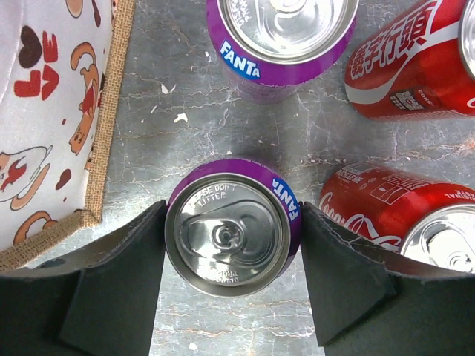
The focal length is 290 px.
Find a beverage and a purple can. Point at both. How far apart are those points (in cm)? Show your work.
Beverage: at (411, 72), depth ≈ 13.3 cm
Purple can: at (233, 222), depth ≈ 12.0 cm
Gap across the image ≈ 10.7 cm
Depth gap = 13.3 − 12.0 = 1.3 cm
Total distance = √(gap across the image² + depth gap²) = √(10.7² + 1.3²) = 10.8 cm
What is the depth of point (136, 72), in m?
0.22
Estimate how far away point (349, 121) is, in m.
0.23
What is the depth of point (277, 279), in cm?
24.7
